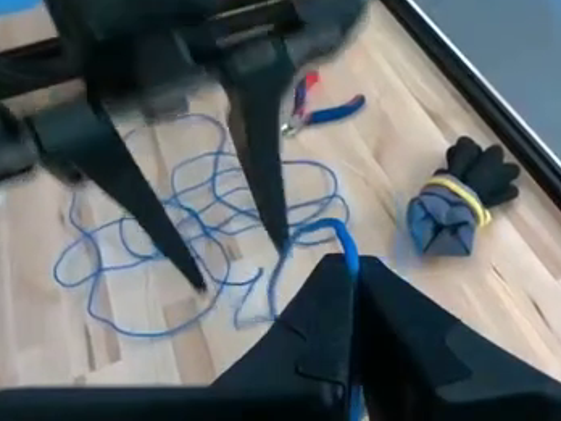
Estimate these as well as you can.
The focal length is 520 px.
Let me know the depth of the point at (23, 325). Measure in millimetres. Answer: 492 mm
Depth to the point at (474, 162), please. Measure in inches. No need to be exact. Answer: 21 in
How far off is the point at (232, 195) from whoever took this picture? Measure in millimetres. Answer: 559 mm
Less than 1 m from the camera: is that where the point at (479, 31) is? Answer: no
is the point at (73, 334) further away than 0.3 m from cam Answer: yes
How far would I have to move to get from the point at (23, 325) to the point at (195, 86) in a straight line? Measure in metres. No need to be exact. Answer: 0.38 m
